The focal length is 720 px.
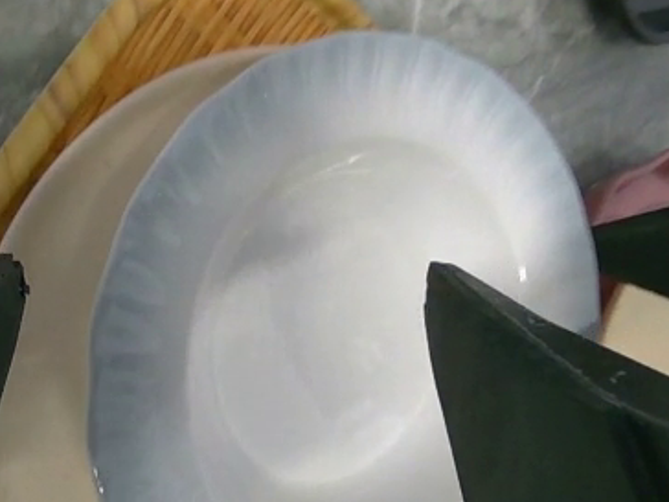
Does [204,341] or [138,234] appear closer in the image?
[138,234]

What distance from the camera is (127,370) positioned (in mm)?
163

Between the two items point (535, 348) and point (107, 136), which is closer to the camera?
point (535, 348)

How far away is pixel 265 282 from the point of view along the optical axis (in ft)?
0.742

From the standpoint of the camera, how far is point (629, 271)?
28.2 centimetres

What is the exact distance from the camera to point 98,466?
0.520 feet

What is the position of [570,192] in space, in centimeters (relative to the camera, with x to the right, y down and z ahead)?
(7.9, -2.0, 25.2)

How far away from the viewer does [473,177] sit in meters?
0.234

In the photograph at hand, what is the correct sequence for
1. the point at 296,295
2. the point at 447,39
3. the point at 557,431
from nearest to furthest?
the point at 557,431, the point at 296,295, the point at 447,39

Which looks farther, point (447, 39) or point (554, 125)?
point (554, 125)

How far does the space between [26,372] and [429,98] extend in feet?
0.448

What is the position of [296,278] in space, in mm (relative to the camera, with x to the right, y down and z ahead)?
(-13, 9, 233)

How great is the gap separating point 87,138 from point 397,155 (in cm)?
9.3

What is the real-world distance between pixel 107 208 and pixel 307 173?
0.188 ft

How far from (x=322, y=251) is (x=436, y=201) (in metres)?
0.041

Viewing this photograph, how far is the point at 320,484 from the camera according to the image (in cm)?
23.7

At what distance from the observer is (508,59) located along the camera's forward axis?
326mm

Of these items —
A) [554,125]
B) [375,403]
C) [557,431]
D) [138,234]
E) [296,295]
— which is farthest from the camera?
[554,125]

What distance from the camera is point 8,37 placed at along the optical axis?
194mm

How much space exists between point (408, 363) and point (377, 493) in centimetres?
4.6

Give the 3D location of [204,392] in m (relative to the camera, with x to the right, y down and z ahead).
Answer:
(-0.037, 0.040, 0.204)

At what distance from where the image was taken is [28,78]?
7.84 inches

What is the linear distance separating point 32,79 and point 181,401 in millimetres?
103
